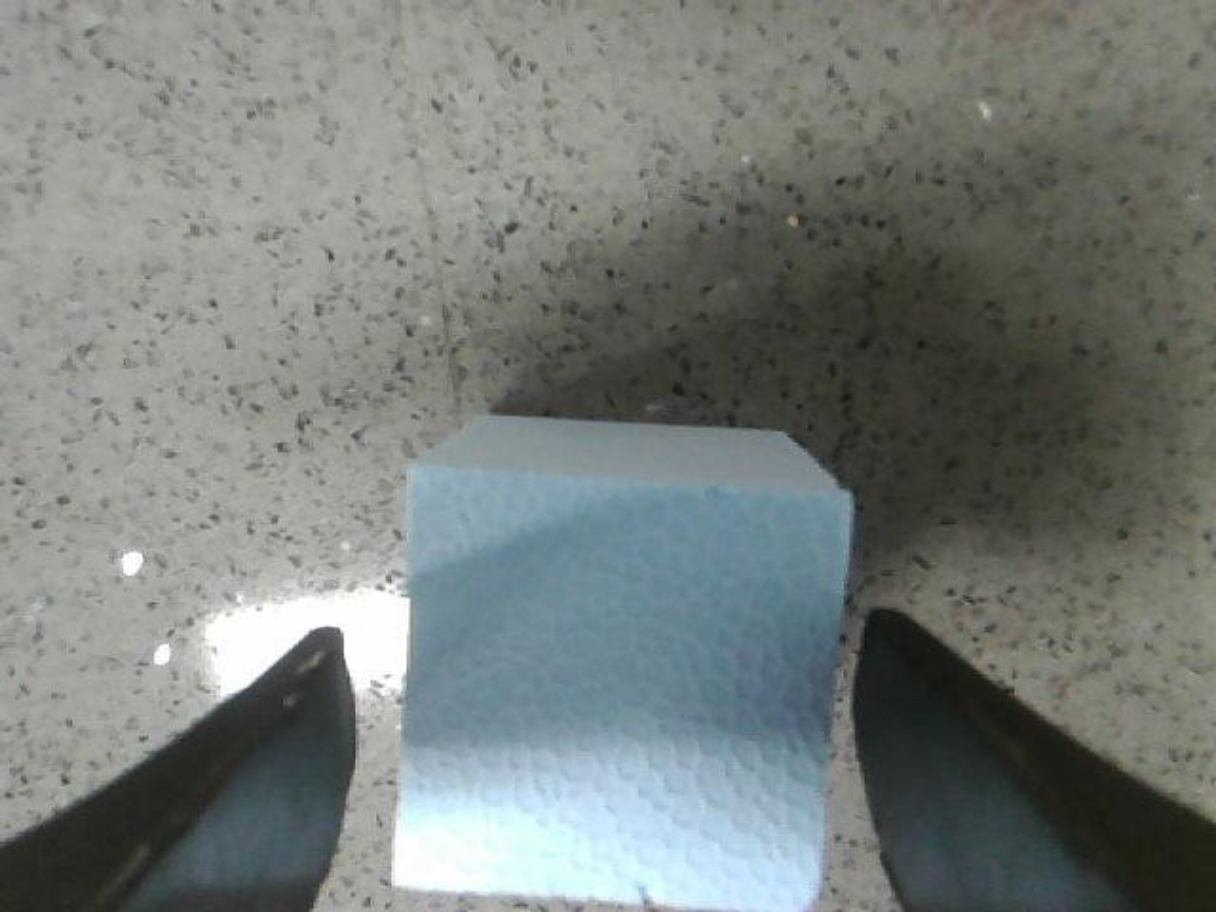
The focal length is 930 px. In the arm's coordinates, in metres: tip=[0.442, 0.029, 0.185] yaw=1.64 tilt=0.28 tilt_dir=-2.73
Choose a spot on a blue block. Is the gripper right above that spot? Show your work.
Blue block: at (627, 588)
Where the gripper would land: (634, 656)
Gap right in the picture ≈ -0.001 m
Gap up in the picture ≈ 0.009 m
Picture right, in the arm's axes = (cos(yaw), sin(yaw)) = (cos(1.64), sin(1.64)) = (-0.069, 0.998)
Picture up, in the arm's axes = (-sin(yaw), cos(yaw)) = (-0.998, -0.069)
Move = gap right × picture right + gap up × picture up = -0.001 × (-0.069, 0.998) + 0.009 × (-0.998, -0.069) = (-0.009, -0.002) m
Target = tip + move = (0.442, 0.029) + (-0.009, -0.002) = (0.433, 0.027) m
Distance to move = √((-0.009)² + (-0.002)²) = 0.009 m
Lined up (within 0.02 m)? 0.009 < 0.02, so yes
